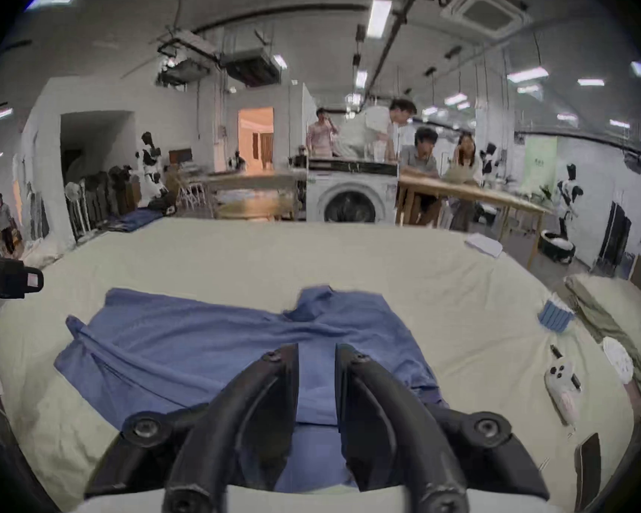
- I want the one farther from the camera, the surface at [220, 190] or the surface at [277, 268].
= surface at [220, 190]
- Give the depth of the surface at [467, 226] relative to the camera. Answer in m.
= 1.84
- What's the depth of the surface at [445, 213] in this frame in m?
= 2.08
